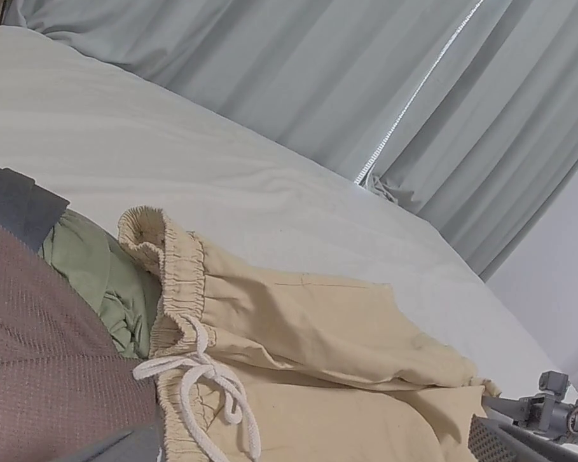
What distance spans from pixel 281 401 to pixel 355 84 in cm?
120.0

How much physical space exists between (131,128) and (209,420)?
0.547m

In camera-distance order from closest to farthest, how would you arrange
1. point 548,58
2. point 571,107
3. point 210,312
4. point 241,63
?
point 210,312 < point 241,63 < point 548,58 < point 571,107

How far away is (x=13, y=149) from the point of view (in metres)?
0.325

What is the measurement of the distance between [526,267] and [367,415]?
2213mm

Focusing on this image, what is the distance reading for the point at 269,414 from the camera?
0.231 meters

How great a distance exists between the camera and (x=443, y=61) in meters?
1.193

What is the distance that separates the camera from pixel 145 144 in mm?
544

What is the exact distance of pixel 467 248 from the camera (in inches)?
72.98

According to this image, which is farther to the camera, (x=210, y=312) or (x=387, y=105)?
(x=387, y=105)

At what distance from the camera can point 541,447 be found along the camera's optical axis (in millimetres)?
58

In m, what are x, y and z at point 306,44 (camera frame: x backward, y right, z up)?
(-1.060, 0.055, 0.645)

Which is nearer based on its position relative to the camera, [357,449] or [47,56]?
[357,449]

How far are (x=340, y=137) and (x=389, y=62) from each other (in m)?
0.351

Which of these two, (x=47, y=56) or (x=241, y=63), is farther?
(x=241, y=63)

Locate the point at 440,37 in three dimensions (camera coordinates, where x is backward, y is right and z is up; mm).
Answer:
(-1130, 585, 778)

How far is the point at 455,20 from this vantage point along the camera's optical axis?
1.097m

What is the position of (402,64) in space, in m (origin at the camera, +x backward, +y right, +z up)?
(-1.173, 0.432, 0.654)

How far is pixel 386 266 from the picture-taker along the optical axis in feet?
2.326

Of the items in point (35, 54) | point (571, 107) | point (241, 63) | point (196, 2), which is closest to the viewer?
point (35, 54)

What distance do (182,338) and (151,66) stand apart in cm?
102.6

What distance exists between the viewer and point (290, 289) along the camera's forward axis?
1.355 ft

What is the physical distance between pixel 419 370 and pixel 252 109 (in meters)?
1.069
